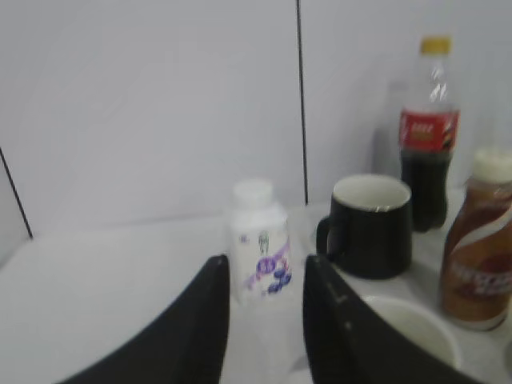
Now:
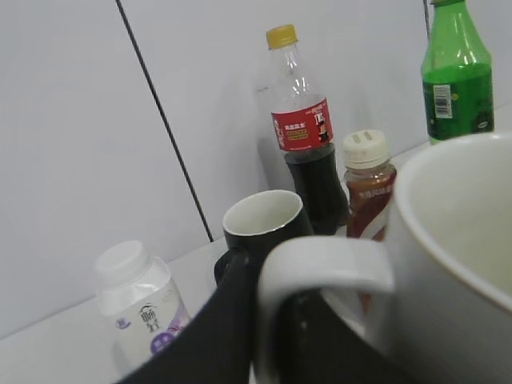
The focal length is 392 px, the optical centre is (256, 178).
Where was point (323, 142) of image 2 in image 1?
[444, 148]
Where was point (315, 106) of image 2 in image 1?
[448, 114]
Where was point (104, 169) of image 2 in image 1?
[242, 116]
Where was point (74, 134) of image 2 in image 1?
[229, 80]
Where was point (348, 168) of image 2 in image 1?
[474, 176]
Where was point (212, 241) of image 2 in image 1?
[305, 205]
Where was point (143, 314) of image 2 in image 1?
[260, 237]
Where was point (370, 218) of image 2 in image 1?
[477, 225]
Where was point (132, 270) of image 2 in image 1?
[261, 202]
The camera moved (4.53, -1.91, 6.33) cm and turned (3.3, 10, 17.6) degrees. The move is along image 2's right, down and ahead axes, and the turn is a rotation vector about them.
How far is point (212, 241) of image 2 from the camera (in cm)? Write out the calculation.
In image 1: (305, 205)
Lens distortion: small
Without the rotation = (305, 205) rotated by (-3.3, -10, -17.6) degrees = (247, 222)
Shift in x = 247 - 212 = 35 px
Pixels from centre = 247 - 256 = -9 px
Depth = (focal length * move right - pixels from centre * move ahead) / shift = (392 * 4.53 - (-9) * 6.33) / 35 = (1775.76 - (-56.97)) / 35 = 1832.73 / 35 = 52.4 cm
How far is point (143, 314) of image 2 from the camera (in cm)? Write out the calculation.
In image 1: (260, 237)
Lens distortion: small
Without the rotation = (260, 237) rotated by (-3.3, -10, -17.6) degrees = (213, 267)
Shift in x = 213 - 143 = 70 px
Pixels from centre = 213 - 256 = -43 px
Depth = (focal length * move right - pixels from centre * move ahead) / shift = (392 * 4.53 - (-43) * 6.33) / 70 = (1775.76 - (-272.19)) / 70 = 2047.95 / 70 = 29.3 cm
